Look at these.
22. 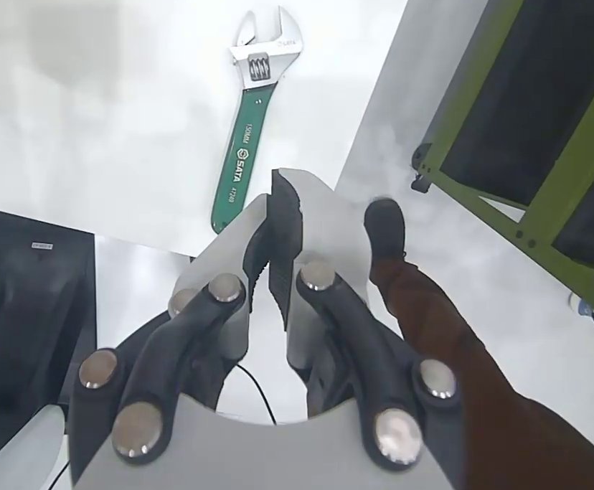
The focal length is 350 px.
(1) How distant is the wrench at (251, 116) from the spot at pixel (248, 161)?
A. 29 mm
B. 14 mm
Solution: A
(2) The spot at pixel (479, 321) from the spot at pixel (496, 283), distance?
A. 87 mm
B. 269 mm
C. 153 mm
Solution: C
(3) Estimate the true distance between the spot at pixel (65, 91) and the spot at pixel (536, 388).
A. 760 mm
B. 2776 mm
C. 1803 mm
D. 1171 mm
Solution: C
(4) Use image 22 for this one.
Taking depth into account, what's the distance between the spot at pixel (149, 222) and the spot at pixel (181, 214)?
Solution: 25 mm
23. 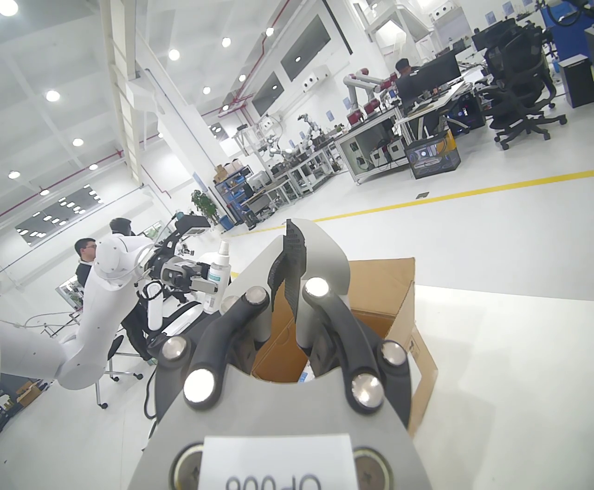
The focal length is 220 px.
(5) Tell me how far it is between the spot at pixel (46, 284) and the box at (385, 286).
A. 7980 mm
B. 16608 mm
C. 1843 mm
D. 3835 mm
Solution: A
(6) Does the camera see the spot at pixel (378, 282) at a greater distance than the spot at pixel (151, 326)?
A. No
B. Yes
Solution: A
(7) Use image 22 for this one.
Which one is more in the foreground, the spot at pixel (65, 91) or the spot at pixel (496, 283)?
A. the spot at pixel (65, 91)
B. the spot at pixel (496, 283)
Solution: A
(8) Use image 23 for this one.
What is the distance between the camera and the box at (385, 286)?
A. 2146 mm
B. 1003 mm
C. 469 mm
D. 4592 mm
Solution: C
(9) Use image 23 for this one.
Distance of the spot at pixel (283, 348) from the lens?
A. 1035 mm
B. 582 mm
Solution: B
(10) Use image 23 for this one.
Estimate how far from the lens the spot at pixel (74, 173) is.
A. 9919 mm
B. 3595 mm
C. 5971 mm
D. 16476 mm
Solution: C
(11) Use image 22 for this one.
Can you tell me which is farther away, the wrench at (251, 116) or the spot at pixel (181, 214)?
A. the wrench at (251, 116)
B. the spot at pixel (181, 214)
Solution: B
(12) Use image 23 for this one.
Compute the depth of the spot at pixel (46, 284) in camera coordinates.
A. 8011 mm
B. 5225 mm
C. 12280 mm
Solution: B
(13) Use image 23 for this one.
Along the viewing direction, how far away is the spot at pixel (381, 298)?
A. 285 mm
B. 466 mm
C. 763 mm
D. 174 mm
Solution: B
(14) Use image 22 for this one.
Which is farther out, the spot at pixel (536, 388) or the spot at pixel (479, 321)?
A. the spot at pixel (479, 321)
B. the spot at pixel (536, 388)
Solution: B
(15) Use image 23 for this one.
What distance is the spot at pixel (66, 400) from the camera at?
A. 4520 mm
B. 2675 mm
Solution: B
